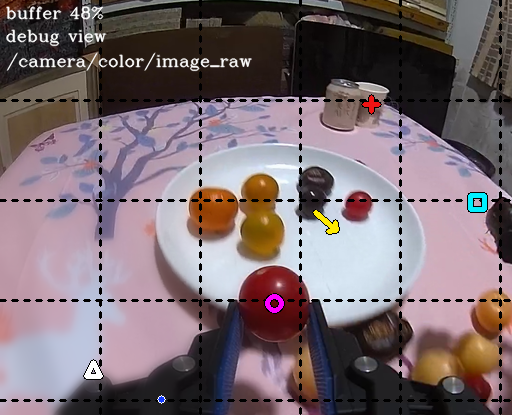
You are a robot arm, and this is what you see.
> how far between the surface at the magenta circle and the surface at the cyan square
about 424 mm
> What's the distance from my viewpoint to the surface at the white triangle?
about 165 mm
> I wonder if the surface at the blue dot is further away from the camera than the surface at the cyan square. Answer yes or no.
no
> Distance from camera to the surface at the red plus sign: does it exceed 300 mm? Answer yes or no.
yes
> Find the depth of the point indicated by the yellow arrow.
about 290 mm
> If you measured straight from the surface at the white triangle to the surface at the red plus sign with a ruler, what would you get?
about 588 mm
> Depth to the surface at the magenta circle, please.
about 104 mm
